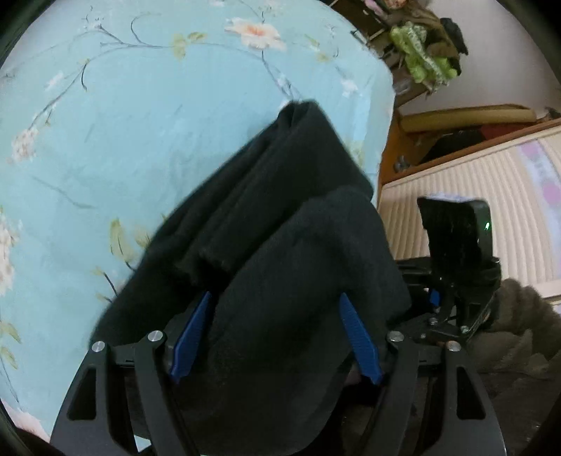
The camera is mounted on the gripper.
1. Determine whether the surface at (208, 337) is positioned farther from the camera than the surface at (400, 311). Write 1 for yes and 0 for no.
0
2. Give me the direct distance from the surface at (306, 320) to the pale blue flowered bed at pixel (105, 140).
7.8in
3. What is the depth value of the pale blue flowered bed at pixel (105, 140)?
4.8in
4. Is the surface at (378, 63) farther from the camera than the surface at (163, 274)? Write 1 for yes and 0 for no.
1
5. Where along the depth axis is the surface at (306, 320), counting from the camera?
4.6in
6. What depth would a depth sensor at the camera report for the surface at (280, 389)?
4.1in
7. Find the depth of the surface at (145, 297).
4.5in
